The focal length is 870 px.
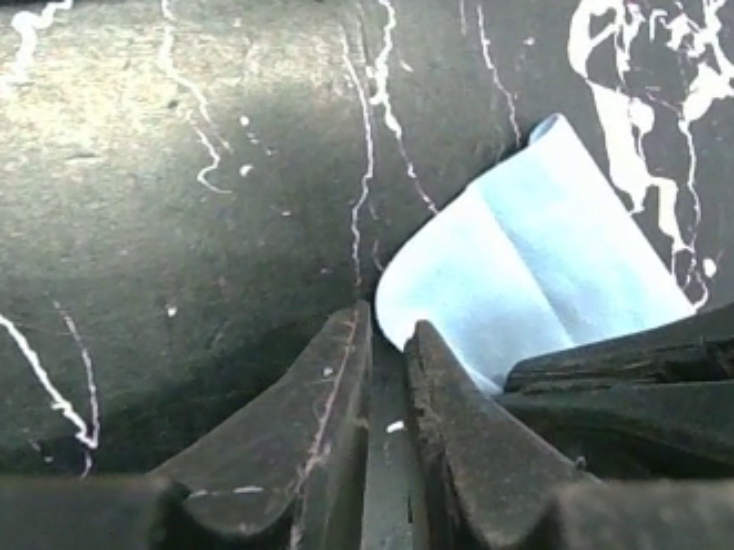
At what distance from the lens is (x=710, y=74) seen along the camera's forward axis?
21.8cm

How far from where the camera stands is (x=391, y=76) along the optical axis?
17.8 cm

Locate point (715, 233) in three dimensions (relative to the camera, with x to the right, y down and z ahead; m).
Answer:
(0.089, -0.011, 0.219)

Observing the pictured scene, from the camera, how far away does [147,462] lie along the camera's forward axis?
158mm

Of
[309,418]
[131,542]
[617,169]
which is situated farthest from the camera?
[617,169]

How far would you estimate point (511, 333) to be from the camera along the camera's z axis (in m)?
0.19

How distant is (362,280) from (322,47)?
4.7 cm

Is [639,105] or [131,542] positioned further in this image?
[639,105]

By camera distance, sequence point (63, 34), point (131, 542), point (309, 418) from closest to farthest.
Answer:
point (131, 542)
point (309, 418)
point (63, 34)

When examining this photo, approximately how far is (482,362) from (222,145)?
72mm

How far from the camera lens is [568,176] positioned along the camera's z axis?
0.19 metres

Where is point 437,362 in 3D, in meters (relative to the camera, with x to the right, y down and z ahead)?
(0.010, 0.012, 0.119)

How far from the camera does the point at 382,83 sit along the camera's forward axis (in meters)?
0.18

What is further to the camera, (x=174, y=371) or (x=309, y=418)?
(x=174, y=371)

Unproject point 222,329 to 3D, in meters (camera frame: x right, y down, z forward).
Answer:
(-0.027, 0.010, 0.164)

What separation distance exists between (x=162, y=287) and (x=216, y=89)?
0.04m

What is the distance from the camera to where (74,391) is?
153 mm

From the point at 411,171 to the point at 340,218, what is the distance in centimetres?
1.9

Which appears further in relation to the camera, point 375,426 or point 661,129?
point 661,129

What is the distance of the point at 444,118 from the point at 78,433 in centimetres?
9.5

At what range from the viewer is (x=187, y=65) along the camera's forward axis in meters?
0.16

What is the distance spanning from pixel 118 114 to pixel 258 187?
0.094ft

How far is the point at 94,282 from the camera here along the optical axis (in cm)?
15.4
